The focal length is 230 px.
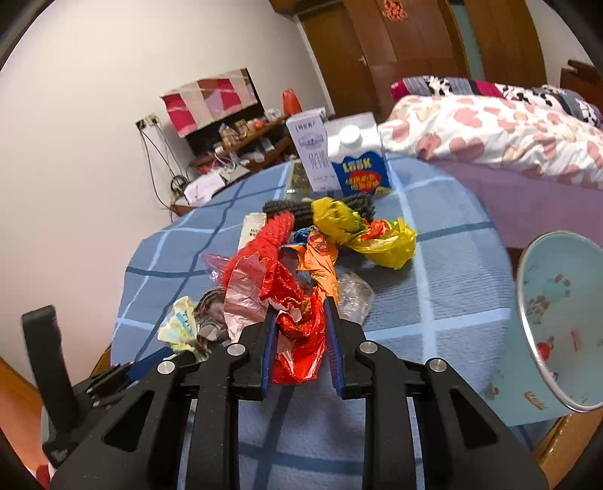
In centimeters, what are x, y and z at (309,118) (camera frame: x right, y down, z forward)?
(1.6, -18.1, 29.2)

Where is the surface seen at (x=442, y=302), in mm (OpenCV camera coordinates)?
(115, 44, 157)

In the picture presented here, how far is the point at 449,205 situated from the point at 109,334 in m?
1.739

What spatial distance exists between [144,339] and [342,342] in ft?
0.956

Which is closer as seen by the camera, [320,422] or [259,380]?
[259,380]

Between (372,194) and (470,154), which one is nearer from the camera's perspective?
(372,194)

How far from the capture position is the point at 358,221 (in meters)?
0.179

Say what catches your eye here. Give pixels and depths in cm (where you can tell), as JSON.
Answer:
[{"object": "pale blue bin", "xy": [557, 320]}, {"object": "red wrapper", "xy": [297, 336], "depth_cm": 11.3}, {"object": "heart-print quilt", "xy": [489, 125]}, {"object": "blue Look carton", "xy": [358, 166], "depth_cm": 29.0}]

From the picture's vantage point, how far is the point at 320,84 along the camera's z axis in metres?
3.228

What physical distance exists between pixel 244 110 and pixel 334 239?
1983mm

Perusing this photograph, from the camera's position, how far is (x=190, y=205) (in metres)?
1.283

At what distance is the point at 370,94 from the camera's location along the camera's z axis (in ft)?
9.711

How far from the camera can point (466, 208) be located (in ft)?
0.709

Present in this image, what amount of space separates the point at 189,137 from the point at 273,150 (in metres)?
0.655

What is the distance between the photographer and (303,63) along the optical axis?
9.027ft

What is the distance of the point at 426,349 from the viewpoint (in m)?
0.136

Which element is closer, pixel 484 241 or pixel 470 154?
pixel 484 241

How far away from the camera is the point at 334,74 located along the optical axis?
9.906 feet
